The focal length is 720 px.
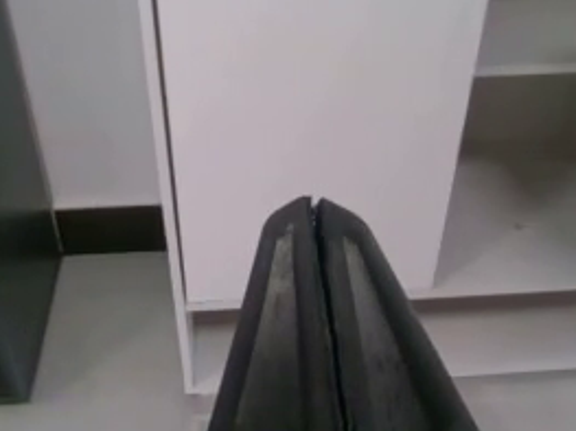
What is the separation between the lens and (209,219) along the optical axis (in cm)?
47.2

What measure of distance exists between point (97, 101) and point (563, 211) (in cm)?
41.2

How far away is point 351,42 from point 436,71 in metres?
0.055

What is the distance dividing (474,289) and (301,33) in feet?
0.811

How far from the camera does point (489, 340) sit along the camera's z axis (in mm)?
621

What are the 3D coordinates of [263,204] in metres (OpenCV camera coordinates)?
(-0.017, -0.007, 0.469)

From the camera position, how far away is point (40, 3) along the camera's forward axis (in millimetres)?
578

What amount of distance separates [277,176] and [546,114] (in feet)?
1.053

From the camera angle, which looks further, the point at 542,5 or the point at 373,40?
the point at 542,5

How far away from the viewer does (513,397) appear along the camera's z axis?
1.964 ft

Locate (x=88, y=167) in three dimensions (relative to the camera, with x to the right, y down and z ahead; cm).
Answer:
(-19.0, -4.5, 66.9)

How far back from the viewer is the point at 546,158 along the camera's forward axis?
65.6 cm

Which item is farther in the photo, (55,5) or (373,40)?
(55,5)

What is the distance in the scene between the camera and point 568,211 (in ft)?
1.978

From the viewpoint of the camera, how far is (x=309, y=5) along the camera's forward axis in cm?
39.5

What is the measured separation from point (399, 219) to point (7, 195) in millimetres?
301

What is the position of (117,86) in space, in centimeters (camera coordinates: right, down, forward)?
(-15.1, -11.2, 62.4)

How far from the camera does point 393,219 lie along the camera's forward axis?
0.489 meters

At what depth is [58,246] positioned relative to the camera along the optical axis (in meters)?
0.694
